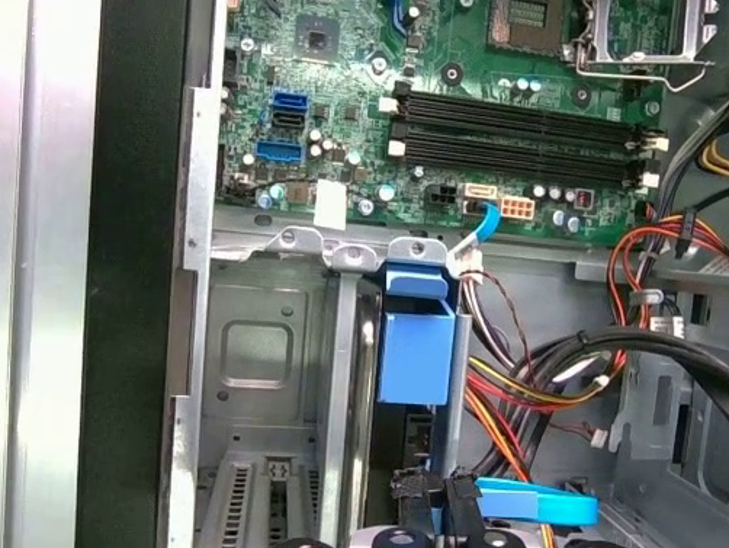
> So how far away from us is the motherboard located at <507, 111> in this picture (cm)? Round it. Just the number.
31
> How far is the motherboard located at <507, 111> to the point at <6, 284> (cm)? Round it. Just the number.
28
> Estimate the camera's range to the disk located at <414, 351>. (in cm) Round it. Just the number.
17
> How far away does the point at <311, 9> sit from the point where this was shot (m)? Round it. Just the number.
0.30
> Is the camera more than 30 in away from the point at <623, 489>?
no
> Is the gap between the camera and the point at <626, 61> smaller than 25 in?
yes
